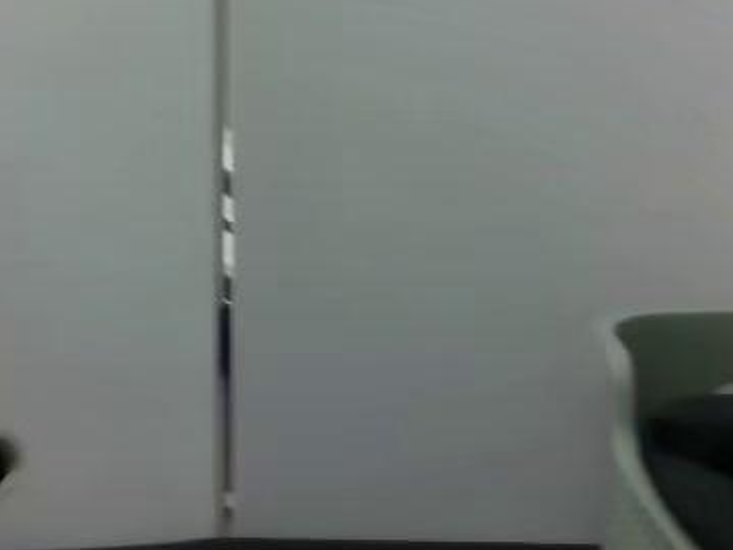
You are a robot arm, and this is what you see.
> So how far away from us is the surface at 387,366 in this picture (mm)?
733 mm
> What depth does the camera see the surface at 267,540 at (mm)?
754 mm
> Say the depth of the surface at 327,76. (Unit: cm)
68.0 cm
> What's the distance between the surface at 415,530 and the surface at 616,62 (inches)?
11.9 in
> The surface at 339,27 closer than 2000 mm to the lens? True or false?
true
